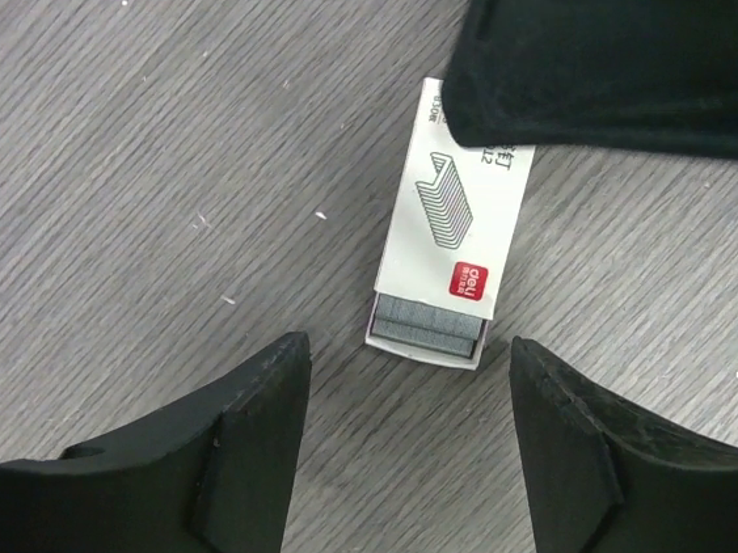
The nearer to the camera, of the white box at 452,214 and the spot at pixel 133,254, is the white box at 452,214.
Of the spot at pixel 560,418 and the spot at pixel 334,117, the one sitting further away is the spot at pixel 334,117.
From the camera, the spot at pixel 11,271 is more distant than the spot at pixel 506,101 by 7.6 cm.
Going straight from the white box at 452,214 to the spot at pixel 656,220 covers 6.0 cm.
